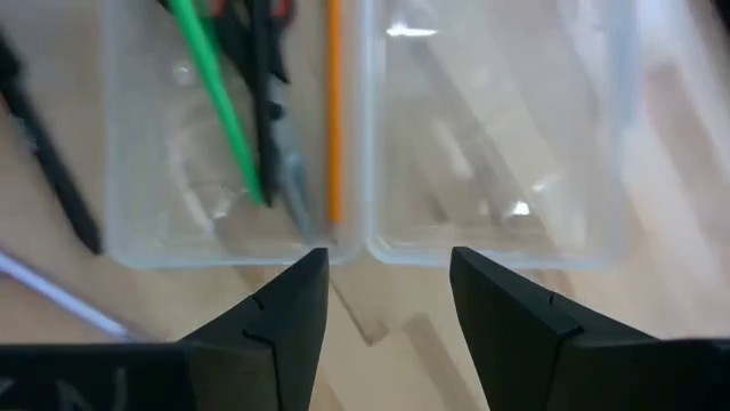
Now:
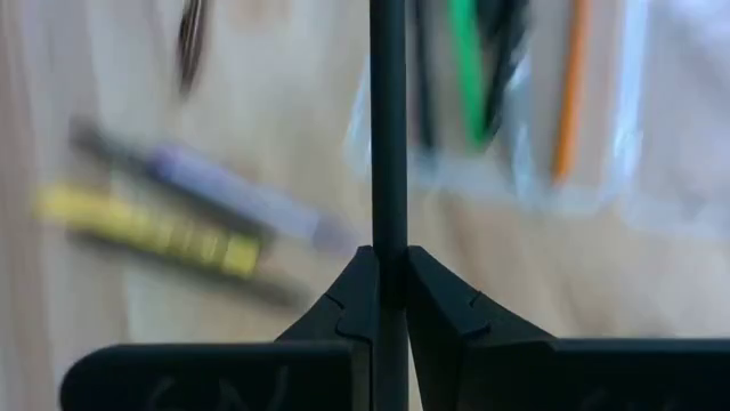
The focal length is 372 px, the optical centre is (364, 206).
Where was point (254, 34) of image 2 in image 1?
out of view
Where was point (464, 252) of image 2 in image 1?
hidden
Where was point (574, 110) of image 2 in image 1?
[336, 158]
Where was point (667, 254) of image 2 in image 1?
[422, 266]
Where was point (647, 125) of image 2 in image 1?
[398, 160]
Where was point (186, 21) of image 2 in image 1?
out of view
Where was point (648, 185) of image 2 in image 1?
[404, 213]
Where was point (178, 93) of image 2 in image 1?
out of view
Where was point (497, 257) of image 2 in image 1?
hidden
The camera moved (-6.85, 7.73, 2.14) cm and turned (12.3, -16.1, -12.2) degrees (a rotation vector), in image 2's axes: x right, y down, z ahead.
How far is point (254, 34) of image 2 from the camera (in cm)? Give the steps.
In image 1: out of view, so can't triangulate
Estimated depth ≈ 22.5 cm
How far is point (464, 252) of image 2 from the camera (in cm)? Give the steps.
In image 1: hidden, so can't triangulate
Estimated depth ≈ 19.2 cm
